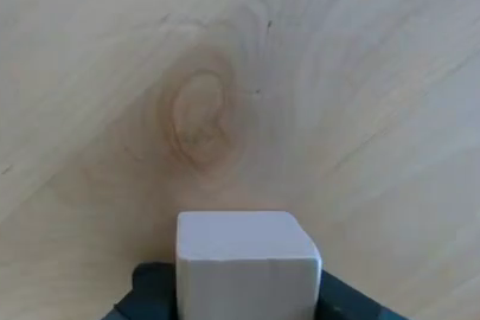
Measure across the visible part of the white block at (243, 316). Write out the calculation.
Physical size ≈ 2.7 cm
Edges: (179, 316), (312, 316)
Size in the image = 312 − 179 = 133 px
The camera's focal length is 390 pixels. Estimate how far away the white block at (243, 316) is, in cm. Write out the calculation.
Distance from the camera = focal length × physical size ÷ size in the image = 390 × 2.7 ÷ 133 = 7.9 cm
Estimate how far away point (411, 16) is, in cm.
8.6
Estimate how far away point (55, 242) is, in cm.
9.9
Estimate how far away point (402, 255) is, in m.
0.106
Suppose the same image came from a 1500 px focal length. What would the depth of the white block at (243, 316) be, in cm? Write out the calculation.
Distance from the camera = focal length × physical size ÷ size in the image = 1500 × 2.7 ÷ 133 = 30.5 cm
